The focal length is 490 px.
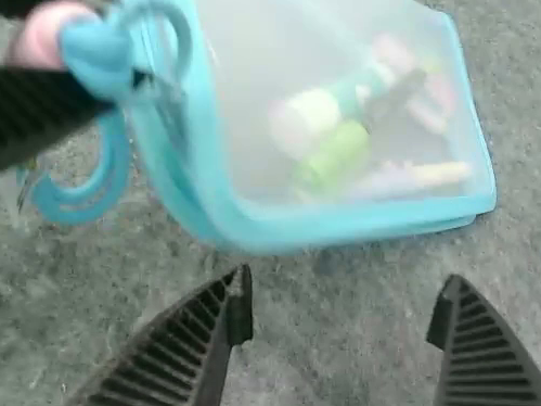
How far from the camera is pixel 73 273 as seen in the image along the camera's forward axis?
0.220m

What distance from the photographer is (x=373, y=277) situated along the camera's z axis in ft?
0.808

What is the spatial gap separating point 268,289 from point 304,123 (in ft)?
0.264

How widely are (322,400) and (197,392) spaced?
14.6 centimetres

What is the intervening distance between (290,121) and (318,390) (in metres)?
0.124

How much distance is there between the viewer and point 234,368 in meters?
0.219

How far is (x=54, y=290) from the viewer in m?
0.216

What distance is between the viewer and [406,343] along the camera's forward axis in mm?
238

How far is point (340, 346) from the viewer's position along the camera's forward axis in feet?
0.758

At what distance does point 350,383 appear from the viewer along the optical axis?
226mm

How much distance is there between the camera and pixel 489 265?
0.863 ft

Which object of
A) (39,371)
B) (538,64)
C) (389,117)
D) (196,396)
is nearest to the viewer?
(196,396)

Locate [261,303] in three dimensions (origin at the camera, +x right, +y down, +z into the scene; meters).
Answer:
(-0.004, 0.047, 0.231)

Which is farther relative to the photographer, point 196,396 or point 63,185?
point 63,185

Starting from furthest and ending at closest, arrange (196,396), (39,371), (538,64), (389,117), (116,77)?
1. (538,64)
2. (389,117)
3. (39,371)
4. (116,77)
5. (196,396)

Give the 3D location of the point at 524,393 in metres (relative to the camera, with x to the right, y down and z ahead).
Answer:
(0.050, 0.038, 0.095)

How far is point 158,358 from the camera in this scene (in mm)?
96

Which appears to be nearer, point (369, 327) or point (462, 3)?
point (369, 327)

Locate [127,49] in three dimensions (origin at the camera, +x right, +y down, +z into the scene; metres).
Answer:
(-0.034, -0.037, 0.121)

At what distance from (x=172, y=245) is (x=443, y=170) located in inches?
5.80

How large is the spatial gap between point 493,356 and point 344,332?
0.430ft

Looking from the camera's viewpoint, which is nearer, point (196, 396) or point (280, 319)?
point (196, 396)

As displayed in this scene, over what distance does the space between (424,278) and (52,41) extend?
0.203 metres
